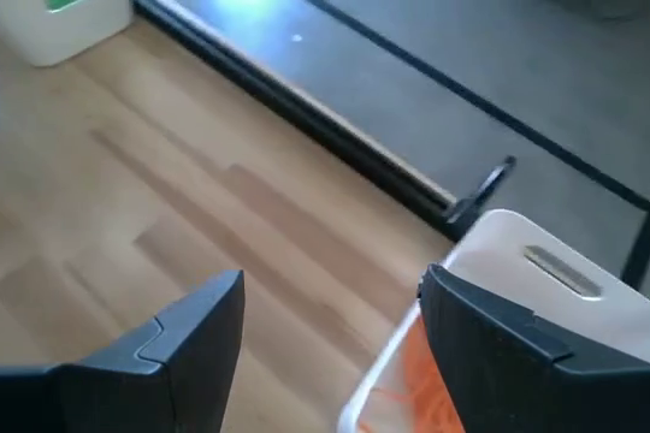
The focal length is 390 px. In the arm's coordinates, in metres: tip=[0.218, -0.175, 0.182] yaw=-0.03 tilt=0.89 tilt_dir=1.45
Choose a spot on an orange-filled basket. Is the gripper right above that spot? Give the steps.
Orange-filled basket: pixel (533, 271)
Going straight down, the gripper lands at: (284, 379)
Error right in the picture ≈ 0.178 m
Error up in the picture ≈ 0.071 m
Picture right, in the arm's axes = (cos(yaw), sin(yaw)) = (cos(-0.03), sin(-0.03)) = (1.000, -0.030)
Picture up, in the arm's axes = (-sin(yaw), cos(yaw)) = (0.030, 1.000)
Move = error right × picture right + error up × picture up = 0.178 × (1.000, -0.030) + 0.071 × (0.030, 1.000) = (0.180, 0.066) m
New position = tip + move = (0.218, -0.175) + (0.180, 0.066) = (0.398, -0.109) m
Length of the move = √(0.180² + 0.066²) = 0.192 m
Lined up (within 0.02 m)? 0.192 ≥ 0.02, so no
